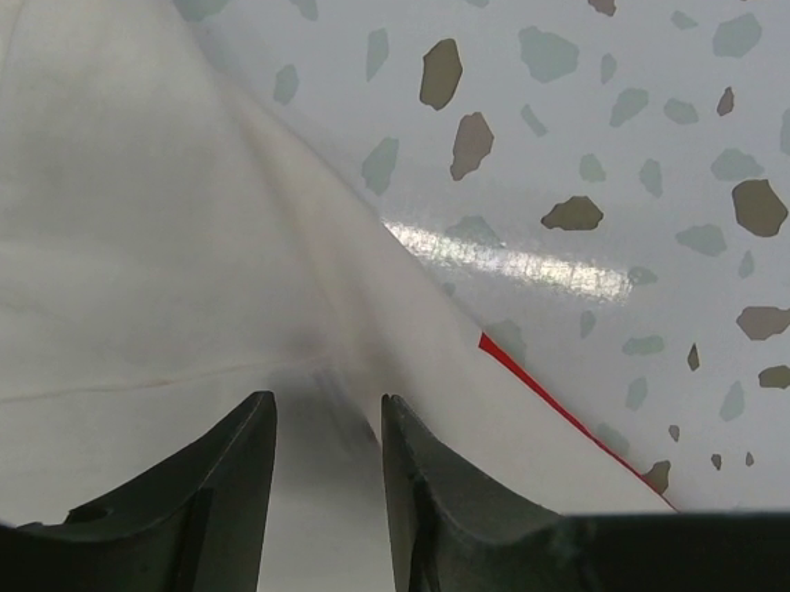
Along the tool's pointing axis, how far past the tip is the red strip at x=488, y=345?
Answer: Still 2.6 cm.
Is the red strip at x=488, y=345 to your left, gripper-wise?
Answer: No
